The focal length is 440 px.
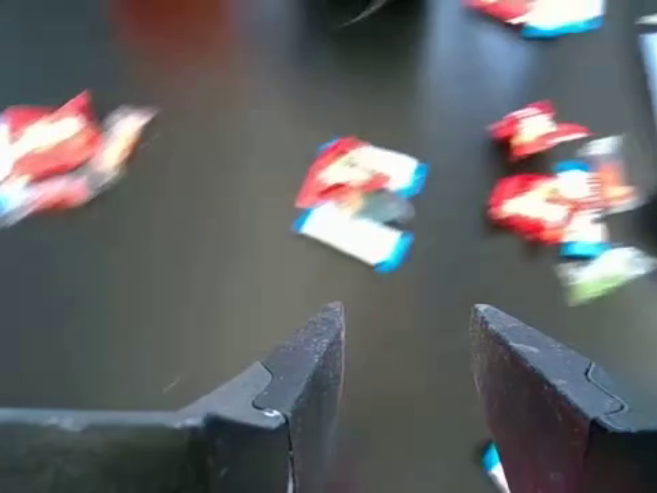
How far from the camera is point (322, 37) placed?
1.549 ft

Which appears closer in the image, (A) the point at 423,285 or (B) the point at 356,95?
(A) the point at 423,285

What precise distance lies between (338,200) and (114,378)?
0.778ft

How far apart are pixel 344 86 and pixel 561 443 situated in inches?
17.12

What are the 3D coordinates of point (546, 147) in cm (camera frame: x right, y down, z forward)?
(19.5, -8.9, 38.5)

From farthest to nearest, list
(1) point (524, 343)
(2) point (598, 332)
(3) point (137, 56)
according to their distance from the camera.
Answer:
(3) point (137, 56) → (2) point (598, 332) → (1) point (524, 343)

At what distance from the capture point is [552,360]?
2.80 inches

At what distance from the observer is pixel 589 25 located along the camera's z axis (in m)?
0.469

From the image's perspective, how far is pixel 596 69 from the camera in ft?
1.487

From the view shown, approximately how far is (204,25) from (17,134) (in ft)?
0.697

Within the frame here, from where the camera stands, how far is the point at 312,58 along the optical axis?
0.464 meters

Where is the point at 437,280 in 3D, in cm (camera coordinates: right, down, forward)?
(9.6, 2.9, 38.4)

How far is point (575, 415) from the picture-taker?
57 millimetres

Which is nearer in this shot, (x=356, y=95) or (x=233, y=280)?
(x=233, y=280)

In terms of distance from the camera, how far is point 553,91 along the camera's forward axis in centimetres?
44.4

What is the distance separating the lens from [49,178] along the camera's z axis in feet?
1.385

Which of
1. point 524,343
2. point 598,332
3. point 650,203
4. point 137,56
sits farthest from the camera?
point 137,56

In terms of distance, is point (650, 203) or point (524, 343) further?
point (650, 203)

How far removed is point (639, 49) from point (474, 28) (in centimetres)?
18.1

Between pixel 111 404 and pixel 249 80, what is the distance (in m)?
0.324

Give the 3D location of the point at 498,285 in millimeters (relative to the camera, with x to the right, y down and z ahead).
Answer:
(150, 34, 381)

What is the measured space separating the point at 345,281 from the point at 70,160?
0.279 m

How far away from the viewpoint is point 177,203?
0.414 m
